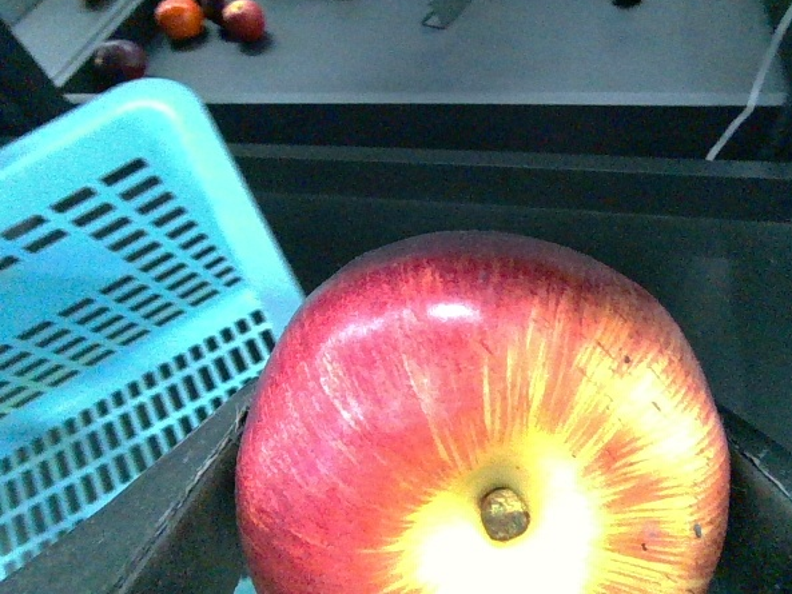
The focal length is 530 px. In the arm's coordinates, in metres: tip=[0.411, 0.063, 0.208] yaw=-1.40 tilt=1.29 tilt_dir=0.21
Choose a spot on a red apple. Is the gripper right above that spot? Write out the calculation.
Red apple: at (486, 421)
Going straight down, the gripper lands at: (469, 399)
Error right in the picture: about 0.003 m
Error up in the picture: about -0.024 m
Picture right, in the arm's axes = (cos(yaw), sin(yaw)) = (cos(-1.40), sin(-1.40)) = (0.170, -0.985)
Picture up, in the arm's axes = (-sin(yaw), cos(yaw)) = (0.985, 0.170)
Move = error right * picture right + error up * picture up = 0.003 * (0.170, -0.985) + (-0.024) * (0.985, 0.170) = (-0.023, -0.007) m
New position = tip + move = (0.411, 0.063) + (-0.023, -0.007) = (0.388, 0.056) m
Distance to move = sqrt((-0.023)^2 + (-0.007)^2) = 0.024 m
Lined up (within 0.02 m)? 0.024 >= 0.02, so no
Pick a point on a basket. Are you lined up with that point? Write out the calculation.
Basket: at (107, 314)
Going straight down, the gripper lands at: (469, 399)
Error right in the picture: about -0.246 m
Error up in the picture: about 0.173 m
Picture right, in the arm's axes = (cos(yaw), sin(yaw)) = (cos(-1.40), sin(-1.40)) = (0.170, -0.985)
Picture up, in the arm's axes = (-sin(yaw), cos(yaw)) = (0.985, 0.170)
Move = error right * picture right + error up * picture up = -0.246 * (0.170, -0.985) + 0.173 * (0.985, 0.170) = (0.129, 0.272) m
New position = tip + move = (0.411, 0.063) + (0.129, 0.272) = (0.540, 0.335) m
Distance to move = sqrt(0.129^2 + 0.272^2) = 0.301 m
Lined up (within 0.02 m)? 0.301 >= 0.02, so no
